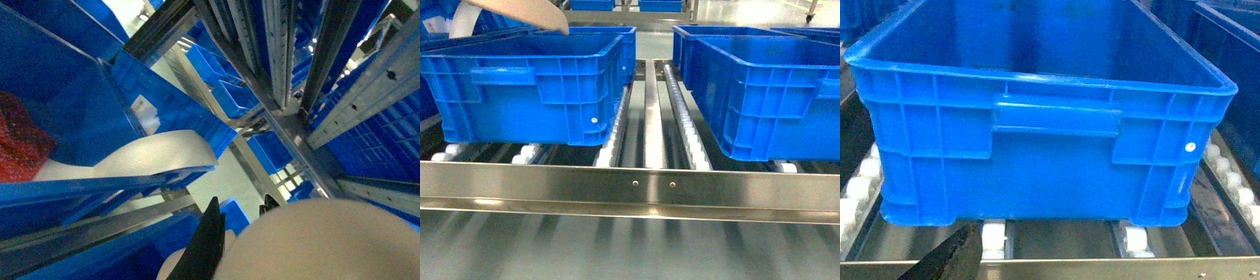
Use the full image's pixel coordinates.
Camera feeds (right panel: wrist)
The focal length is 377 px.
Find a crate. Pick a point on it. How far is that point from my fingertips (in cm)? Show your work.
Where the fingertips would meet: pixel (1121, 237), depth ≈ 10.1 cm
Crate: pixel (1035, 96), depth ≈ 29.7 cm
Ahead = object depth - fingertip depth = 29.7 - 10.1 = 19.6 cm
Right of the fingertips ≈ -5.0 cm
Down from the fingertips ≈ -6.7 cm
Distance = √(ahead² + right² + down²) = √(19.6² + (-5.0)² + (-6.7)²) = 21.3 cm
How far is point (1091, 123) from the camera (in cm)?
30.3
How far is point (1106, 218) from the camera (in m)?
0.393
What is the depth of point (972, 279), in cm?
9.6
